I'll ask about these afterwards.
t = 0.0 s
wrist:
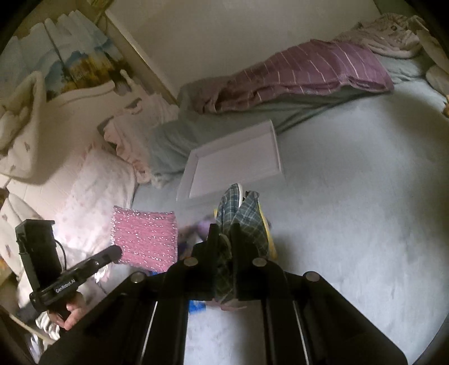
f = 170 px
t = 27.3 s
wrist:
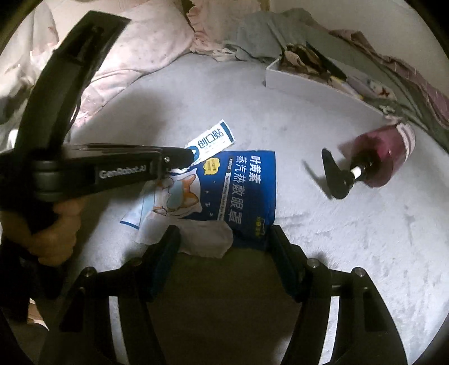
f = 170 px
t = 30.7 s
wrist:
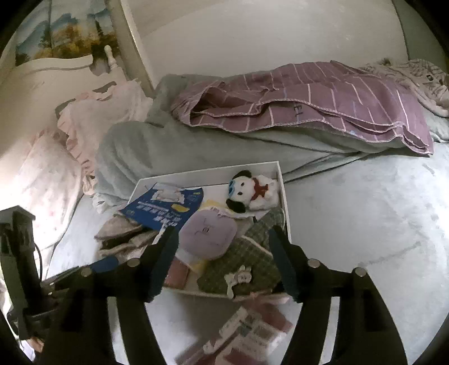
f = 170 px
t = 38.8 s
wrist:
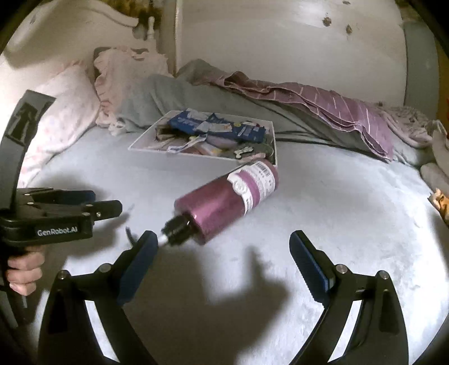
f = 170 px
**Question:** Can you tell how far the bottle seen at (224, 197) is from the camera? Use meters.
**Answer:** around 0.173m

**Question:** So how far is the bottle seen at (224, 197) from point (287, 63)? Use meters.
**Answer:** around 1.175m

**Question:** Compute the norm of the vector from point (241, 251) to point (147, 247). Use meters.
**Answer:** around 0.109m

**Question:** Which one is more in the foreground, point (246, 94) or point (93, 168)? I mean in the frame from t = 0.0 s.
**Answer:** point (246, 94)

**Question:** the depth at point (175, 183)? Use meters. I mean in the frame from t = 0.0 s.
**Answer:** around 0.598m

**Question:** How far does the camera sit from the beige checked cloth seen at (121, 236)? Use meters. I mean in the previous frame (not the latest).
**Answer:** around 0.195m

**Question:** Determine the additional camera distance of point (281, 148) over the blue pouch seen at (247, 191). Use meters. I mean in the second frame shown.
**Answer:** around 0.032m

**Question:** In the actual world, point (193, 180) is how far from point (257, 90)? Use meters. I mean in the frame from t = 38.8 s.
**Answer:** around 0.300m

